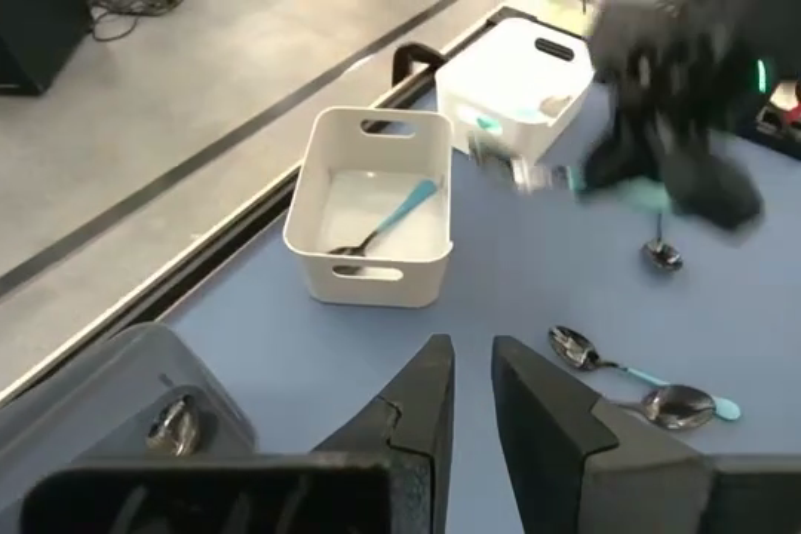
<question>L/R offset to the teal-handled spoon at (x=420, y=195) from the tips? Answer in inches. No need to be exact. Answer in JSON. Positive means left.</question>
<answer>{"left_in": 1}</answer>
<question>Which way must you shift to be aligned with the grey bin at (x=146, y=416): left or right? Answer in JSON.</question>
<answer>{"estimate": "left"}</answer>
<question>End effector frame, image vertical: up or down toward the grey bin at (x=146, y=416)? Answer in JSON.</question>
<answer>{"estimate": "down"}</answer>
